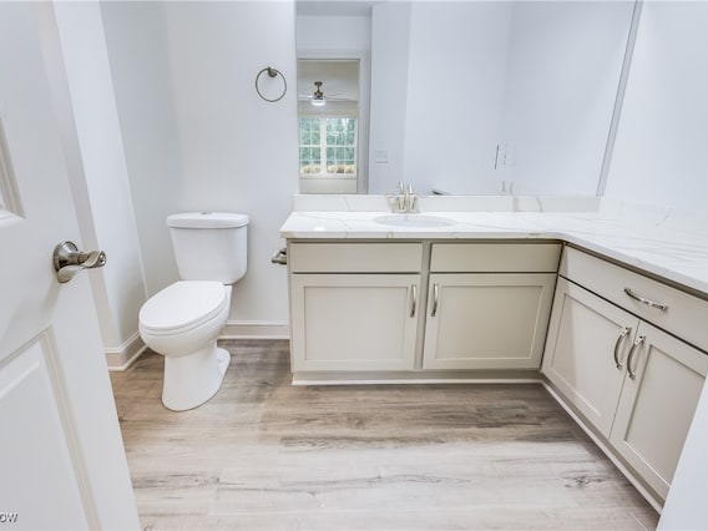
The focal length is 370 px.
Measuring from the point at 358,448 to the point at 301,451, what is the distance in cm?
23

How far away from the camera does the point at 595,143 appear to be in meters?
1.95

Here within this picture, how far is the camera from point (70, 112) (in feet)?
5.16

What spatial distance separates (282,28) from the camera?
183cm

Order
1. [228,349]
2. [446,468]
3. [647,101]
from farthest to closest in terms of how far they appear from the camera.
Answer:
[228,349] → [647,101] → [446,468]

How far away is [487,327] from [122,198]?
200 cm

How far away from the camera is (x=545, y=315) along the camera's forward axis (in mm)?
1765

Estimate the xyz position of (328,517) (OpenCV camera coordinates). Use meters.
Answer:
(-0.09, 0.83, 1.21)

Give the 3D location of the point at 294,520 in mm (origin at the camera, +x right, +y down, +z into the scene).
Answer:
(-195, 834, 1200)

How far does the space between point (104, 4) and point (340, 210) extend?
148 centimetres

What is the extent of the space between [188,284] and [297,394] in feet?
2.55

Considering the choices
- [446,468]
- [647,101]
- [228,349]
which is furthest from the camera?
[228,349]

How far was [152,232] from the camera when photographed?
2.09 meters

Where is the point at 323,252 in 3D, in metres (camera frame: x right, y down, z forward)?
(-0.14, -0.06, 1.63)

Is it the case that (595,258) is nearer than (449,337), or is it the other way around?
(595,258)

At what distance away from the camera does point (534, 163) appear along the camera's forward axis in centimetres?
208

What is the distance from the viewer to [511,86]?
1991 millimetres

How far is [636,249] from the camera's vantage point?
4.40 feet

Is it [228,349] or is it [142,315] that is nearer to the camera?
[142,315]

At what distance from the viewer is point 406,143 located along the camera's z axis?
2024mm

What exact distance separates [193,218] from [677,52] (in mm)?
2328

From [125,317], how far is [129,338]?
0.44 ft
